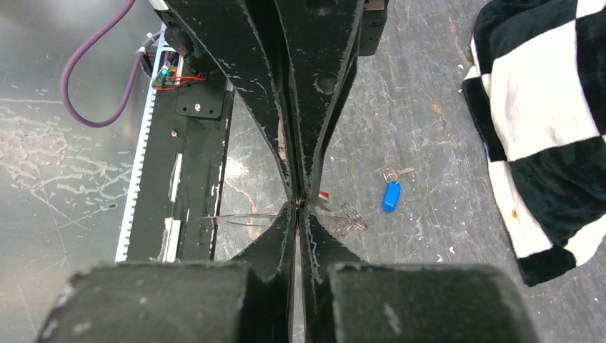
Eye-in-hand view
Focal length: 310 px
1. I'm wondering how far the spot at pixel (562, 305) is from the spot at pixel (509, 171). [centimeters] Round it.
Just about 21 centimeters.
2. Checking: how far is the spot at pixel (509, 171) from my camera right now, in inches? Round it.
The camera is 19 inches from the spot at pixel (509, 171).
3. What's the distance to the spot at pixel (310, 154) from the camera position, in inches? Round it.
Its depth is about 5 inches.
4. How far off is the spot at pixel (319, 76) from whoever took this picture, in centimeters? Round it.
Roughly 10 centimeters from the viewpoint.
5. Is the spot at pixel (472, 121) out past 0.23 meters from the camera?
Yes.
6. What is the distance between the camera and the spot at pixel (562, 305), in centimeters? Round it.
Looks like 46 centimeters.
